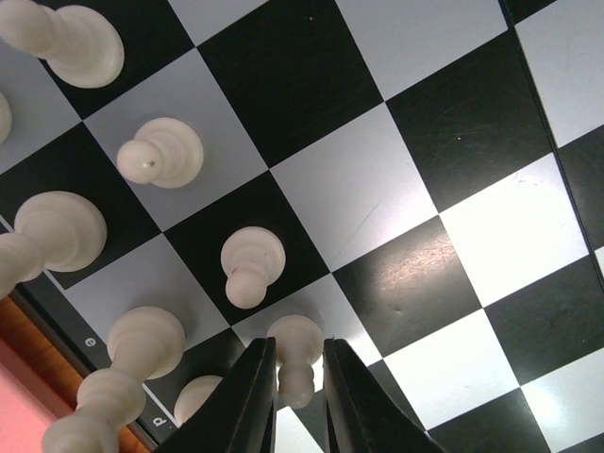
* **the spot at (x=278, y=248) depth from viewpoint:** 9.1 cm
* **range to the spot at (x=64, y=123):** 8.5 cm
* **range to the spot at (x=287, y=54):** 8.3 cm
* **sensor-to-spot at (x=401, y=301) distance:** 10.1 cm
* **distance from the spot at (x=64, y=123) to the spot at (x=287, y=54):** 5.4 cm
